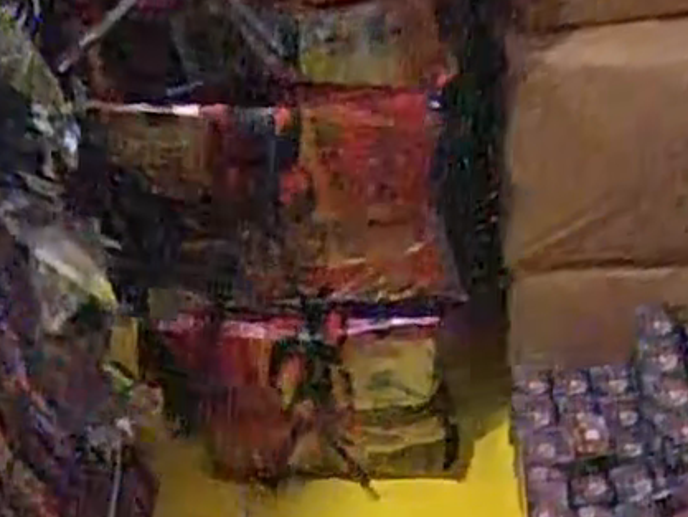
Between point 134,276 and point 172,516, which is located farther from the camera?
point 172,516

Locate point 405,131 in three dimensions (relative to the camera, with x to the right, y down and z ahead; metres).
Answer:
(0.067, -0.136, 1.229)

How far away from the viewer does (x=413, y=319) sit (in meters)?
1.517

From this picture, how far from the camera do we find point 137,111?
125.7 centimetres

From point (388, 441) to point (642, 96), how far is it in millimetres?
637

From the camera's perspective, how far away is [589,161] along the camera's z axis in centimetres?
141.4

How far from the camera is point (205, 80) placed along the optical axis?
113.5 centimetres

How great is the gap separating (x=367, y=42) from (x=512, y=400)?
757 mm

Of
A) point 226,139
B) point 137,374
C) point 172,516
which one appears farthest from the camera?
point 172,516

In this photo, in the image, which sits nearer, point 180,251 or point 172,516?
point 180,251

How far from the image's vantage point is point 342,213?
132.7 cm

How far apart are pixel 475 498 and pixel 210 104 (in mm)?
949

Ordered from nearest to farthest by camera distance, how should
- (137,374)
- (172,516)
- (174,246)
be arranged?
(174,246)
(137,374)
(172,516)

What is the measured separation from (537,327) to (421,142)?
1.529 ft

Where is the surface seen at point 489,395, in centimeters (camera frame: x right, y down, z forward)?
(22.1, 20.8, 169.2)

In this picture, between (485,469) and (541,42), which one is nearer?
(541,42)

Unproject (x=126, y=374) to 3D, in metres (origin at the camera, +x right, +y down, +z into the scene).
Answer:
(-0.294, 0.157, 1.517)

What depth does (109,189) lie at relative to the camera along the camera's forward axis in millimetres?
1365

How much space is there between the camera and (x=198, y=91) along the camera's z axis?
1170 millimetres

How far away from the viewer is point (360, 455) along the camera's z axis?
168.6cm

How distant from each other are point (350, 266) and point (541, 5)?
0.402 metres

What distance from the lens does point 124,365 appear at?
4.953 ft

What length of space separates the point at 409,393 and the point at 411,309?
0.549 ft
